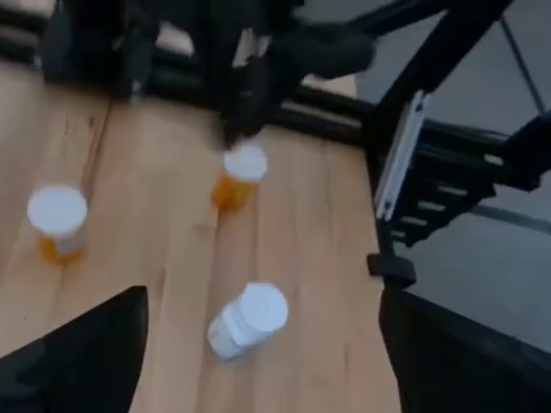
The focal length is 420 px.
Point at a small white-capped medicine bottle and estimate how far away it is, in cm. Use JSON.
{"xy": [56, 209], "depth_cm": 33.2}
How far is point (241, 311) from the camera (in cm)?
31.9
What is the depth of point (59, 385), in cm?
6.2
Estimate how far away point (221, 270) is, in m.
0.422
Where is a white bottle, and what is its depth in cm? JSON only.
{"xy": [250, 320], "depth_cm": 31.6}
